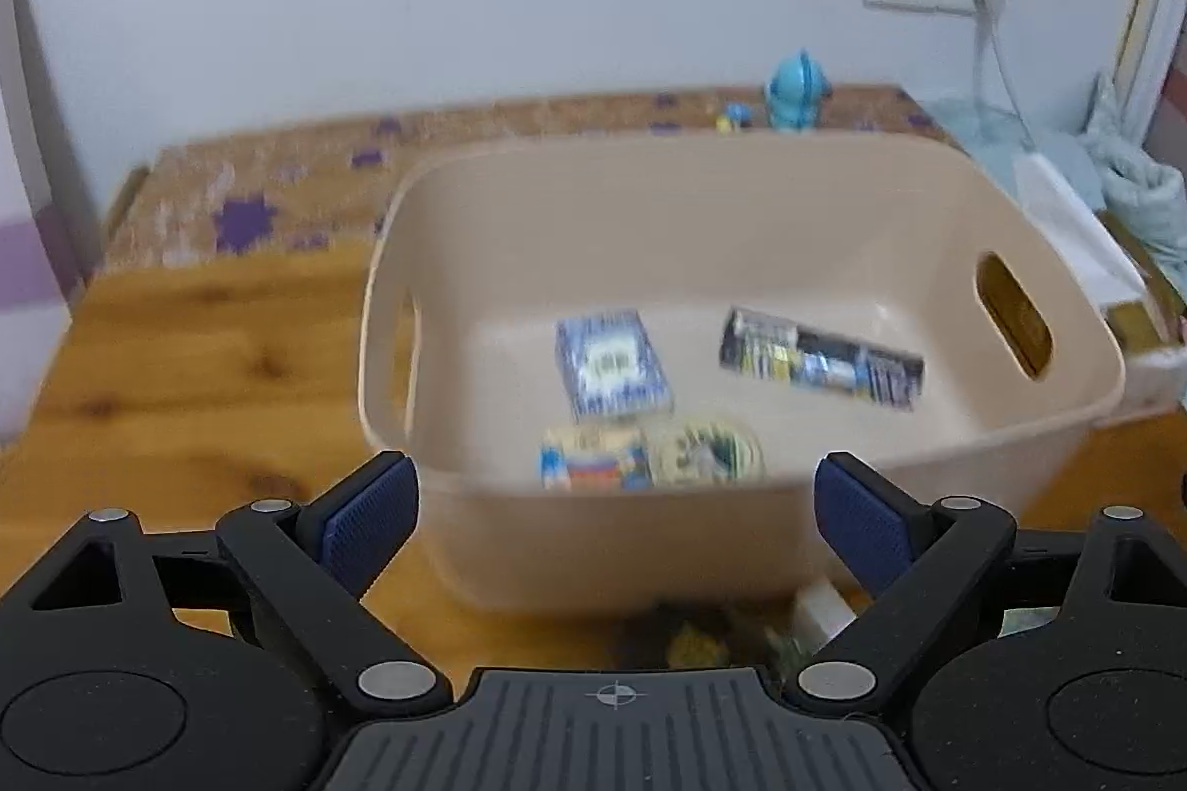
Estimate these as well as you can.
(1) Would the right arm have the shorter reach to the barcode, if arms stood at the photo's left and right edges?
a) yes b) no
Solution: a
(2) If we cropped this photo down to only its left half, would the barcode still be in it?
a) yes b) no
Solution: b
